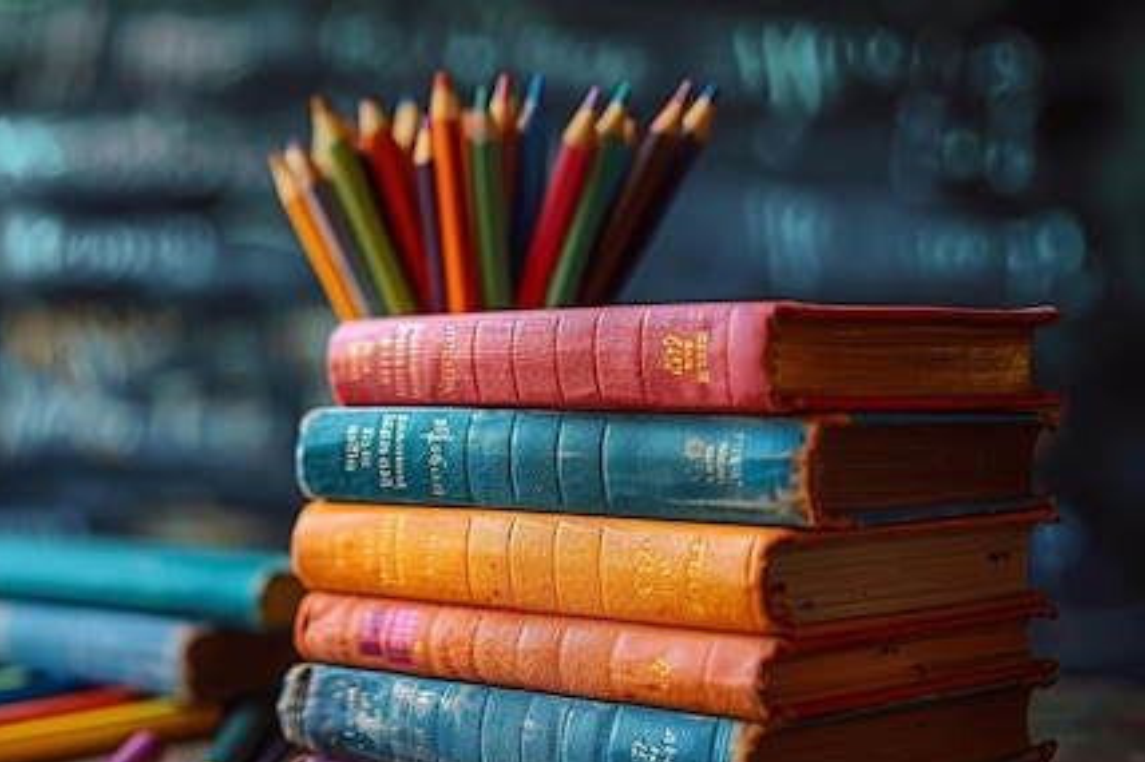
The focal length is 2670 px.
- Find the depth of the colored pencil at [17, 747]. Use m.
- Maybe 0.962 m.
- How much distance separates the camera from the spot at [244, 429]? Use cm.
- It's about 132.5 cm away.
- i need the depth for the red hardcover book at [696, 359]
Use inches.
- About 29.1 in from the camera.
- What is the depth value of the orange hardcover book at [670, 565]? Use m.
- About 0.748 m.
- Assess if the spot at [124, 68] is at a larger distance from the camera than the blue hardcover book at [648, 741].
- Yes.
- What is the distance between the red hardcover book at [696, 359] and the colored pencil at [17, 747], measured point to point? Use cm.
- It's about 33.4 cm.
